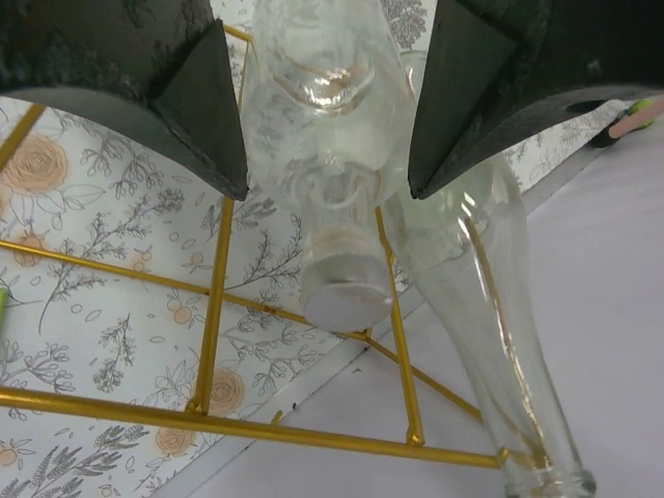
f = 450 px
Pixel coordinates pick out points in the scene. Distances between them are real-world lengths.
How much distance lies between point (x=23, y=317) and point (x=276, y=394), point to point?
0.187 meters
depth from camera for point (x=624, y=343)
Point (x=624, y=343) sits about 0.244 meters away.
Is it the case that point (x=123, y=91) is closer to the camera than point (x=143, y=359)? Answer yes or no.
yes
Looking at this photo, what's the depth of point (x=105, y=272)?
About 0.304 meters.
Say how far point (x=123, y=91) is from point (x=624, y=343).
~0.272 meters
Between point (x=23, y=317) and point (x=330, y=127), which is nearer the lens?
point (x=330, y=127)
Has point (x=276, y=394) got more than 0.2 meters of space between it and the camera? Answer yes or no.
yes
